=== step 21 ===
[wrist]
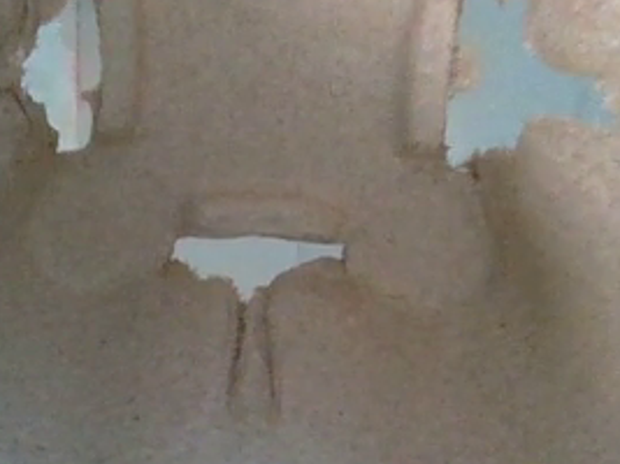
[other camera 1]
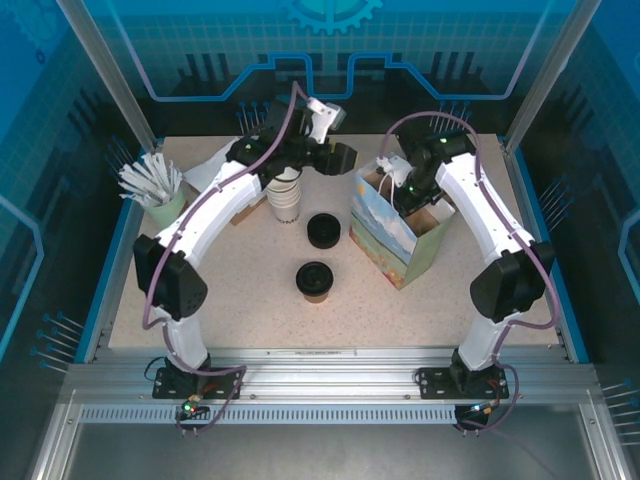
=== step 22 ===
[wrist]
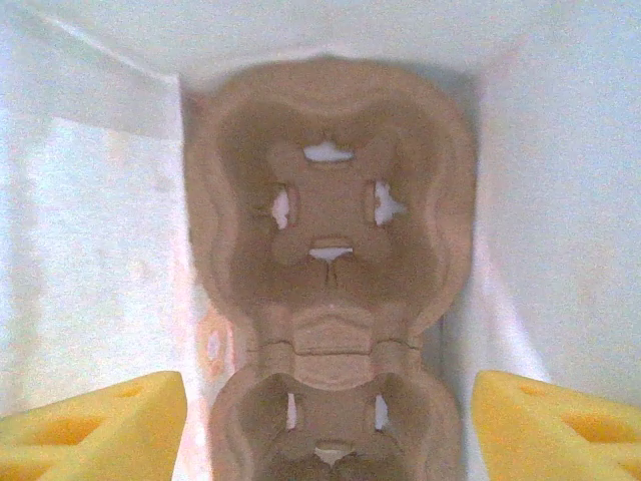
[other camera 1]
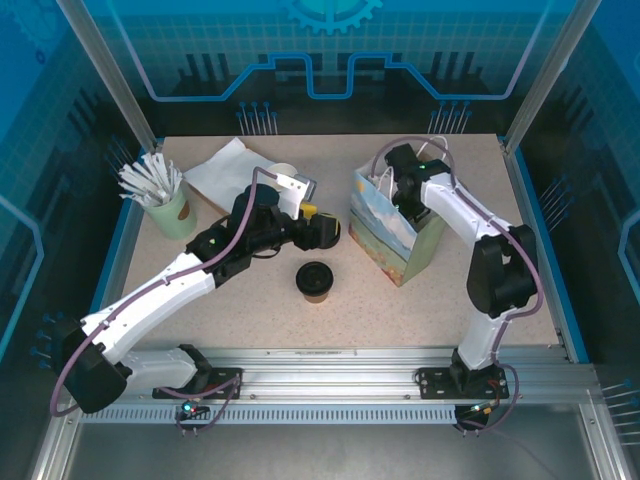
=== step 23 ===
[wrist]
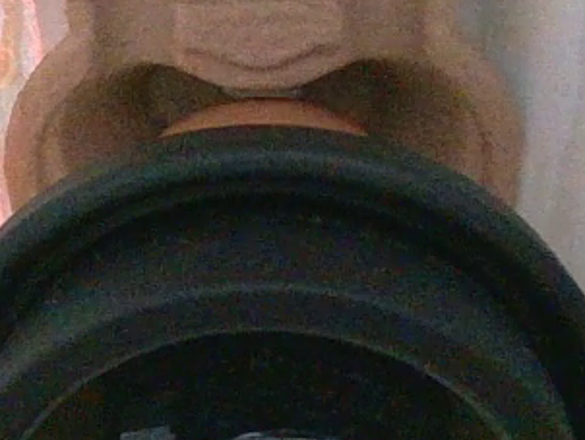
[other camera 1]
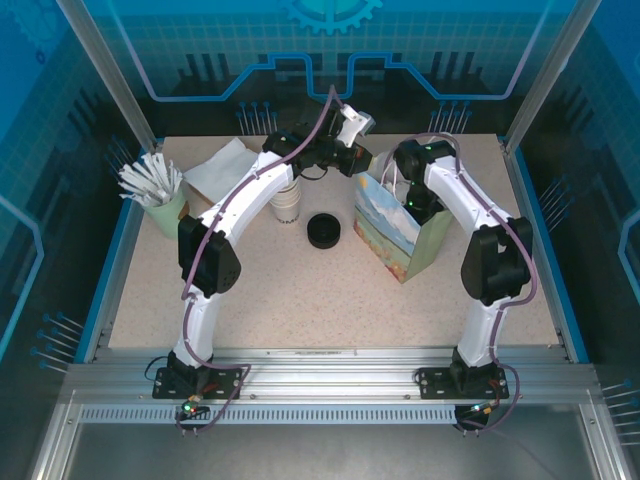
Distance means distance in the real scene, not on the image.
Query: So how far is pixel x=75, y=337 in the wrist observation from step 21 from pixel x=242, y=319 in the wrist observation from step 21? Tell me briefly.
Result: It's about 2.0 centimeters.
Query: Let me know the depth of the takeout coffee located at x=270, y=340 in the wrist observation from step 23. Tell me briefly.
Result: That's 7.3 centimeters.
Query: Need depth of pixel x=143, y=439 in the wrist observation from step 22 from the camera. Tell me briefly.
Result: 7.3 centimeters.
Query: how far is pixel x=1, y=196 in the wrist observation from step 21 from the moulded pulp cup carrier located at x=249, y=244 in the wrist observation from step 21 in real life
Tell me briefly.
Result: It comes to 3.2 centimeters.
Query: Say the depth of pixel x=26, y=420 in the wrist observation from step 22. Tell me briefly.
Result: About 6.7 centimeters.
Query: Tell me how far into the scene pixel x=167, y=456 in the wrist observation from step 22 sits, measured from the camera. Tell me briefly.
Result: 8.4 centimeters, roughly.
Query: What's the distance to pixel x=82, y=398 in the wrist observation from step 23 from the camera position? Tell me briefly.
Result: About 7.4 centimeters.
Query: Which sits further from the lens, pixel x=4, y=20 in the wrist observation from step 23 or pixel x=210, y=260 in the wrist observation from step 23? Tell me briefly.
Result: Pixel x=4, y=20 in the wrist observation from step 23, by depth.
